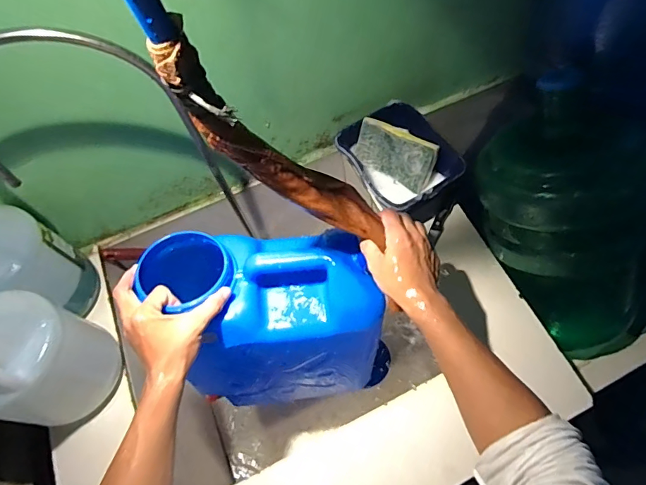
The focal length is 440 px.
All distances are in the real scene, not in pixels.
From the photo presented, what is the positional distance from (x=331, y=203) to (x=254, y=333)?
0.693ft

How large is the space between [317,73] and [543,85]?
0.361 m

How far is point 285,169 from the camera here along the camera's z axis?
452mm

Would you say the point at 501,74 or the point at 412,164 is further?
the point at 501,74

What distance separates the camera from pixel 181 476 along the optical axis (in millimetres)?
736

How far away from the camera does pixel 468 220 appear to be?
30.34 inches

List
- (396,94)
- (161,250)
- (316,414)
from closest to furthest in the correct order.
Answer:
(161,250) → (396,94) → (316,414)

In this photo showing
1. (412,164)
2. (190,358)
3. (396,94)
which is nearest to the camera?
(190,358)

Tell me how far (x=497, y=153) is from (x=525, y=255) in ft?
0.561

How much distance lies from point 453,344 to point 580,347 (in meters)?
0.494

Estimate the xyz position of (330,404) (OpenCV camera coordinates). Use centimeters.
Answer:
(2.0, 37.5, 101.7)

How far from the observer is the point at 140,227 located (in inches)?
33.80

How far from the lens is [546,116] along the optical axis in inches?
24.95

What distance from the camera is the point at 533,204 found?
614mm

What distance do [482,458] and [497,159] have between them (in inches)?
17.75

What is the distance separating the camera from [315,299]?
2.004 ft

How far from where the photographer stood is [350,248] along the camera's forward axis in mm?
568

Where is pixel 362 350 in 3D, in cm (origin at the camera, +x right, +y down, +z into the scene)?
(6.5, 17.2, 69.2)

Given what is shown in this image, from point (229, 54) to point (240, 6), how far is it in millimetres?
65

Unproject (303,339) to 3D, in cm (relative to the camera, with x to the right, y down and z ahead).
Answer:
(-2.5, 13.2, 60.3)

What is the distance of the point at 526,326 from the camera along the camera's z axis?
0.698 m

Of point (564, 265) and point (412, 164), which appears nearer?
point (564, 265)

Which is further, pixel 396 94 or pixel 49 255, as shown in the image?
pixel 396 94
